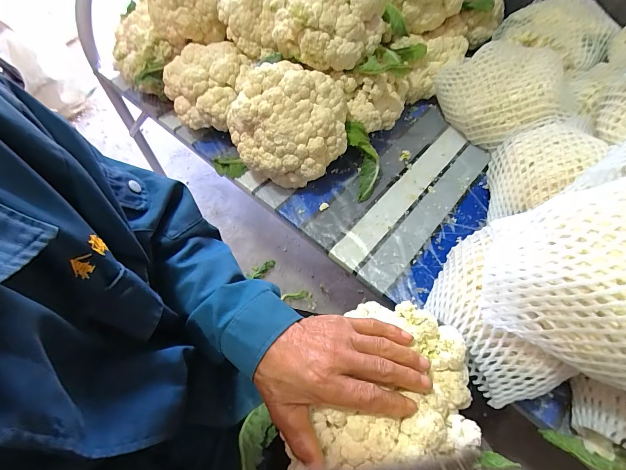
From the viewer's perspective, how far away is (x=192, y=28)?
569 mm

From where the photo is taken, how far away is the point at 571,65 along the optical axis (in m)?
0.59

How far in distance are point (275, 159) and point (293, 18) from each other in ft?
0.65

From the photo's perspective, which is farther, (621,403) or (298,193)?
(298,193)

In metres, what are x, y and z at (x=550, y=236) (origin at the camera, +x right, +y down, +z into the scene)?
(0.223, 0.002, 0.297)

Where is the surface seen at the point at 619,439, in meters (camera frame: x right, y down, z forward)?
(0.312, 0.208, 0.314)

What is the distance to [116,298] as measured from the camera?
9.60 inches

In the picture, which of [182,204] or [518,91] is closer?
[182,204]

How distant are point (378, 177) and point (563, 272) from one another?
349mm

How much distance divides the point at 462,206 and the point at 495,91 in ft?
0.67

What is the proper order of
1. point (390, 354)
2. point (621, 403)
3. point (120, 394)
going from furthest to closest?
point (621, 403), point (390, 354), point (120, 394)

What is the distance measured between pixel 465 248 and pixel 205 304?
32.9 centimetres

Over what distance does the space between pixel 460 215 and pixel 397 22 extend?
34.5cm

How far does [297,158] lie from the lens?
50.2 centimetres

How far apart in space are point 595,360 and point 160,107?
2.484 ft

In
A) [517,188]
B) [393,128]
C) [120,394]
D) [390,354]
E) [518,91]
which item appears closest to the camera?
[120,394]

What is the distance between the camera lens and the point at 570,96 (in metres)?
0.53

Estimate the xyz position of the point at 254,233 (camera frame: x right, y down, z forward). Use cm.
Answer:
(-17.8, -0.3, 101.8)

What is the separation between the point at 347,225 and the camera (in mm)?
526

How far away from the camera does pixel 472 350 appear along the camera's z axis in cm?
35.6

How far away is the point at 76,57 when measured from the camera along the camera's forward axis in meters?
1.21

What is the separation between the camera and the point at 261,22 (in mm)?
552
